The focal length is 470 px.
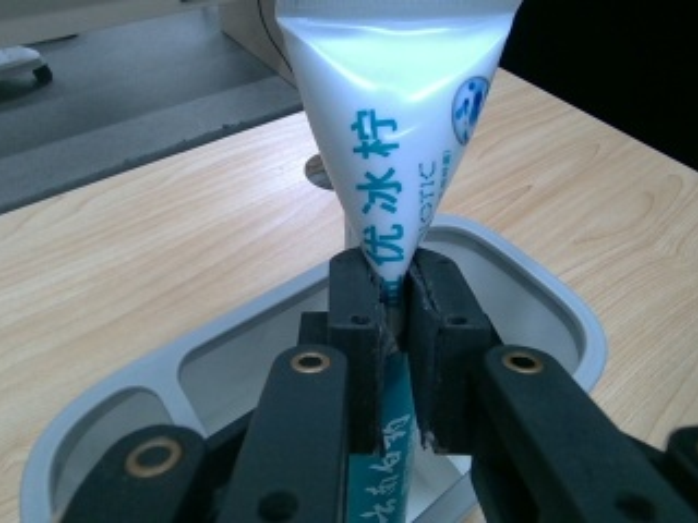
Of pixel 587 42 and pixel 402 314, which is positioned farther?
pixel 587 42

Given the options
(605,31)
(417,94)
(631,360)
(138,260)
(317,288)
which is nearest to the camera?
(417,94)

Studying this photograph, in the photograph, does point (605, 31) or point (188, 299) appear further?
point (605, 31)

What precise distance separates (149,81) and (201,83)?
169 millimetres

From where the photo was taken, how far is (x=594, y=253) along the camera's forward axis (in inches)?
12.74

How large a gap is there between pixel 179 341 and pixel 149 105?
1.483 m

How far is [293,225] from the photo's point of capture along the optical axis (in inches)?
12.58

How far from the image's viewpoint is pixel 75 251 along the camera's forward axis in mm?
290

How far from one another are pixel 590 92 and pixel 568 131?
22.24 inches

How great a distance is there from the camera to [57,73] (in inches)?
59.06

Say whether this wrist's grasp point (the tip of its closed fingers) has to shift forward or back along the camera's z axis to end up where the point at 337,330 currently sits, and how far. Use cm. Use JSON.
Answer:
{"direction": "back", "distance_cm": 3.5}

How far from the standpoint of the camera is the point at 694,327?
0.286 meters

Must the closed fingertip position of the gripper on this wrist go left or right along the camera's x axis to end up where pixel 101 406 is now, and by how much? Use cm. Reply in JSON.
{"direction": "left", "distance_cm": 6.9}

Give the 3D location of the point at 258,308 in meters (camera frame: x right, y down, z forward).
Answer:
(-0.027, 0.014, 0.138)

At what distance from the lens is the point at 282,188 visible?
1.128 ft

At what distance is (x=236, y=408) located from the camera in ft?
0.477

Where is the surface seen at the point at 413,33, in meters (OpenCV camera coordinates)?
(0.012, -0.041, 0.085)

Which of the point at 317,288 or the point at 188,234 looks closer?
the point at 317,288

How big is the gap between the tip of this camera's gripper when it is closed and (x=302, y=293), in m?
0.039

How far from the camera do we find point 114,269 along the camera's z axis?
11.13 inches

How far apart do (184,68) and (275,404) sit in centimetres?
174.0

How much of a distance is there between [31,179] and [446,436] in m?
1.358

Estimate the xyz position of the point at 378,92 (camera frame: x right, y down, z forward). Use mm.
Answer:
(5, -30, 83)

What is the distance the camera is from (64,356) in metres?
0.243

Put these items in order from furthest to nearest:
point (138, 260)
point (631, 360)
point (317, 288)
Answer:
point (138, 260) > point (631, 360) > point (317, 288)

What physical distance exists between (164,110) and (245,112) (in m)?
0.239

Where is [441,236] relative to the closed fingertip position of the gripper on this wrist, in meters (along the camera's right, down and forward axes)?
(0.025, -0.015, 0.055)
